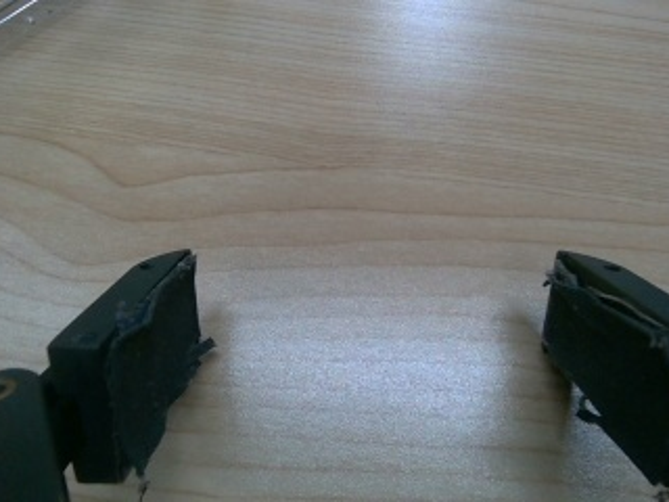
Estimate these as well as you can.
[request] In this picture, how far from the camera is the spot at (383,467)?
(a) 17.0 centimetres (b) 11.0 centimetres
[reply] (b)
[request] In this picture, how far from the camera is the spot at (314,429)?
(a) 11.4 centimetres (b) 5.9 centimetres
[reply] (a)
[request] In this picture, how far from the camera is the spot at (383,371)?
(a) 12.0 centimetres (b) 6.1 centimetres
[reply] (a)
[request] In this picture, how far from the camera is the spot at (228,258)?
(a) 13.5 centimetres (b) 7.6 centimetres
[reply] (a)
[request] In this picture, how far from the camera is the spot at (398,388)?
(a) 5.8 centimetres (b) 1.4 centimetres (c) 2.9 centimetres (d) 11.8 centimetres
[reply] (d)
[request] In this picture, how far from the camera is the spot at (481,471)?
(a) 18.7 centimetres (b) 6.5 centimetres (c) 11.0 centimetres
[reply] (c)
